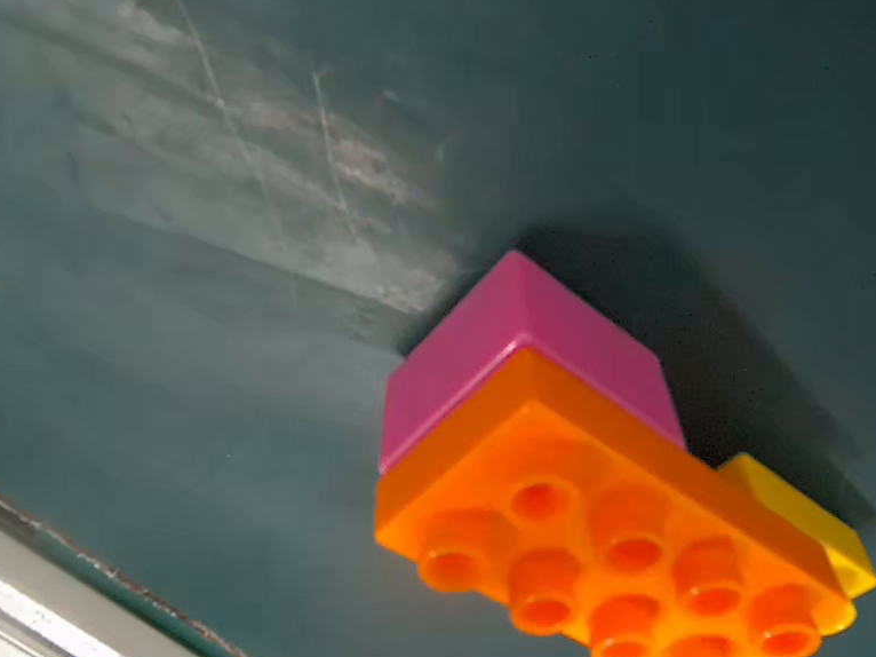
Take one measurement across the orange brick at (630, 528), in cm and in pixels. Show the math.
Actual size ≈ 2.9 cm
Edges: (562, 634), (682, 450)
Size in the image = √((682 - 562)² + (634 - 450)²) = 220 px
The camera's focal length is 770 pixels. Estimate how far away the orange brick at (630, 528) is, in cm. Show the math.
Distance = focal length × actual size / size in the image = 770 × 2.9 / 220 = 10.2 cm
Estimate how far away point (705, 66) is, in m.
0.100
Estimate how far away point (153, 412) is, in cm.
14.6
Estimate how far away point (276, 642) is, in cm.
17.2
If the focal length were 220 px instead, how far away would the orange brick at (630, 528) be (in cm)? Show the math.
Distance = focal length × actual size / size in the image = 220 × 2.9 / 220 = 2.9 cm
